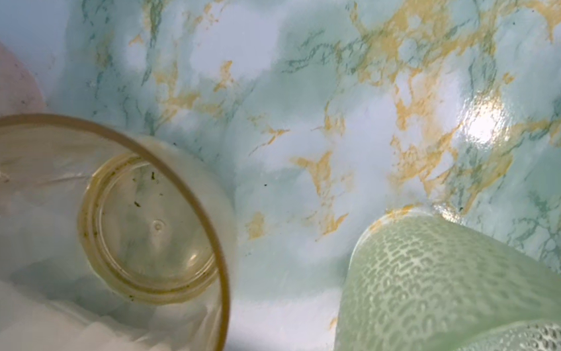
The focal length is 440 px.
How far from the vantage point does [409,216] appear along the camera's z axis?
0.170 meters

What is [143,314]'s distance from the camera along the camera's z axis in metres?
0.172

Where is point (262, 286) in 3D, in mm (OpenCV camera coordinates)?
(-6, 41, 177)

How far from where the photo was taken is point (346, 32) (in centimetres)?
16.7

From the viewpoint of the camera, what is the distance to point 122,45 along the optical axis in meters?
0.171

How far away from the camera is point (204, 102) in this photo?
0.172 metres

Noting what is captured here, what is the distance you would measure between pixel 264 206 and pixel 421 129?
67 mm

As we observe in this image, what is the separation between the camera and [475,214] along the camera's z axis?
0.171 m

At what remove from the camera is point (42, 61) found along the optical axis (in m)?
0.173

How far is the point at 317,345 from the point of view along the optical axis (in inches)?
7.00

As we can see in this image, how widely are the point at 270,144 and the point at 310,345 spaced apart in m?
0.078

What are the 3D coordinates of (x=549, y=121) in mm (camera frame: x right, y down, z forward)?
(107, -20, 167)

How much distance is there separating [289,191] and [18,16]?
111 mm

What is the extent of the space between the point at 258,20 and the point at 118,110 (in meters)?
0.060

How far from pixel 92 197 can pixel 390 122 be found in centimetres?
11.5

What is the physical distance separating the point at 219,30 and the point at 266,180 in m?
0.054

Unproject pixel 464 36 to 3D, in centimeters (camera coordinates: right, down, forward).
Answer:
(7.1, -4.9, 16.5)

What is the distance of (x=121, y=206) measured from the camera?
0.175m
